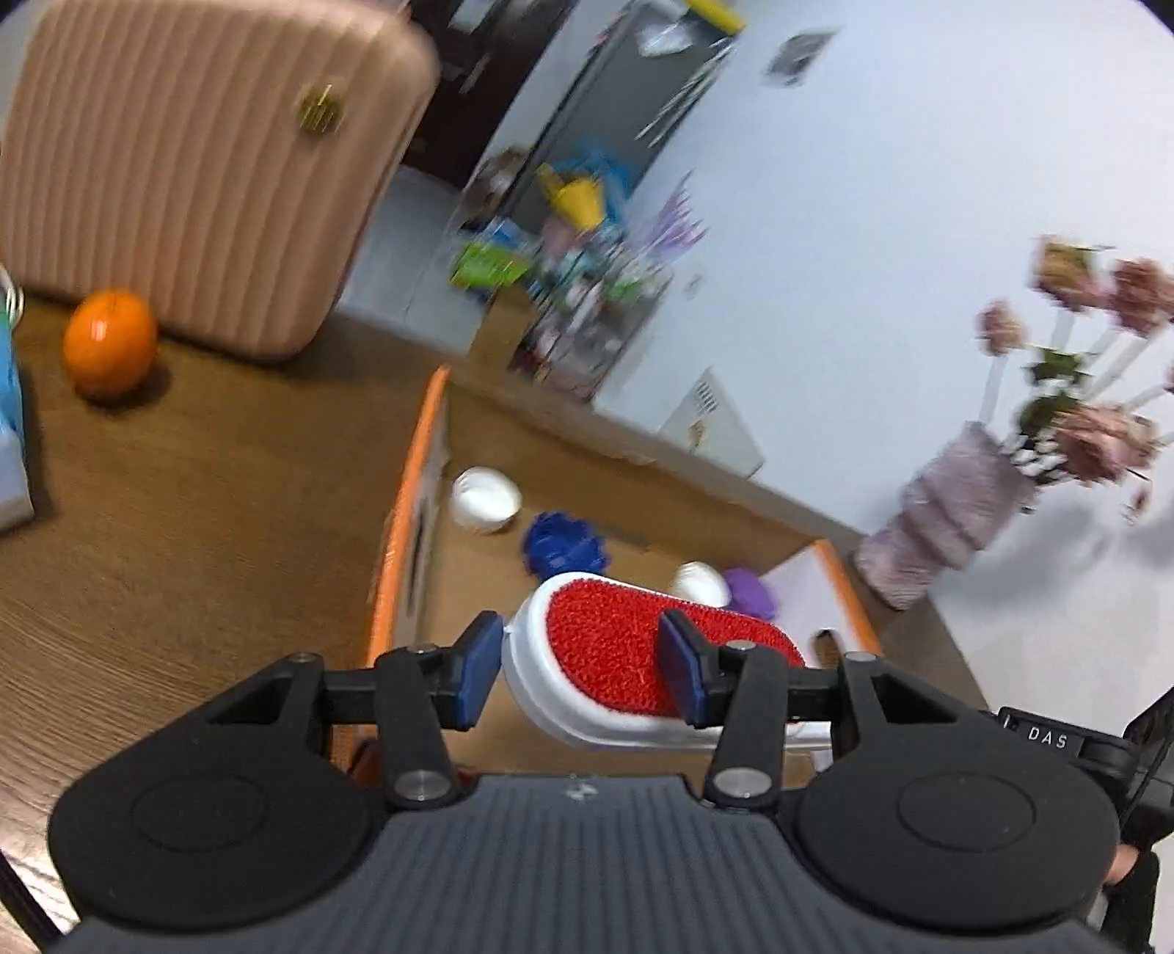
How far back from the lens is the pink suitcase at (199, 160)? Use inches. 8.3 in
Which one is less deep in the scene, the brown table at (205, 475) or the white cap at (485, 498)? The brown table
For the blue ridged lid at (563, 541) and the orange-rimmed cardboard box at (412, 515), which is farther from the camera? The blue ridged lid
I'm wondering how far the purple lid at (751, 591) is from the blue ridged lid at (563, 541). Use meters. 0.172 m
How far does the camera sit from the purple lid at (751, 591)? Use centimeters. 41.5 cm
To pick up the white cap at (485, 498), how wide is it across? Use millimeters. 46 mm
